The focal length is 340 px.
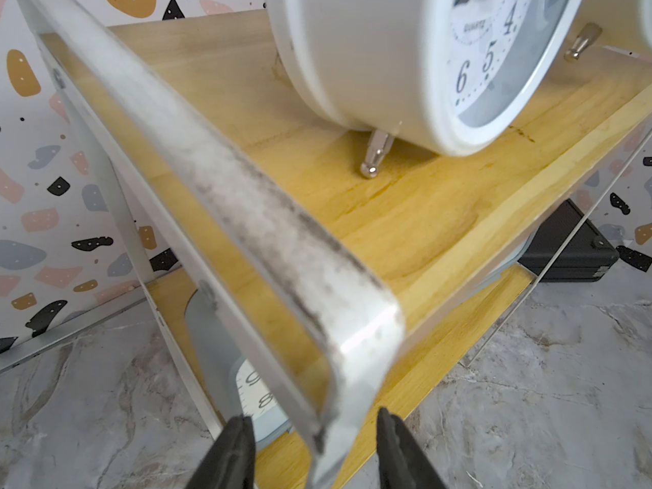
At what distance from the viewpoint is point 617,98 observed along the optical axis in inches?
6.52

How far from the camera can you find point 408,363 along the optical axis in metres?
0.253

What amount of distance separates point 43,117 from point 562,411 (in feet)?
2.027

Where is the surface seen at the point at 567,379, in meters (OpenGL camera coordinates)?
(0.303, -0.159, -0.439)

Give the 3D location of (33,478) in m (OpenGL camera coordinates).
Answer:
(-0.270, -0.202, -0.310)

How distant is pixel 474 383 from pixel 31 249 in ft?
1.713

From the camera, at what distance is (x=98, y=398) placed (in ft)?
1.185

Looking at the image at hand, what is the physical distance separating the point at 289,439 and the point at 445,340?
0.444ft

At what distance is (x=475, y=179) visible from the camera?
0.107 m

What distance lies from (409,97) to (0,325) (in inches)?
20.01

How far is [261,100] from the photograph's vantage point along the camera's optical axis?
4.97 inches

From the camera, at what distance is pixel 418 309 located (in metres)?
0.072

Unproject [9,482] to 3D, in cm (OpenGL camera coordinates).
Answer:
(-29.0, -20.3, -30.6)

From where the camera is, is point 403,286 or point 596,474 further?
point 596,474

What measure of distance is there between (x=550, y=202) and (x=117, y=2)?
0.368 meters

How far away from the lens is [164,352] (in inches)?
15.84

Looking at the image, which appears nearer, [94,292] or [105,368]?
[105,368]

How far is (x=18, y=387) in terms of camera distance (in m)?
0.359

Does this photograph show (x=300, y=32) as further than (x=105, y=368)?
No

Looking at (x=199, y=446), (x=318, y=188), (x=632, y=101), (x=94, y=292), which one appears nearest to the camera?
(x=318, y=188)

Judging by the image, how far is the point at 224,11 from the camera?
36.1 cm

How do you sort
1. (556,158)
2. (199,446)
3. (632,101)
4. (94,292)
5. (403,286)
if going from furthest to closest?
(94,292) > (199,446) > (632,101) > (556,158) > (403,286)

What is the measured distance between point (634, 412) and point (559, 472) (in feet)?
0.461
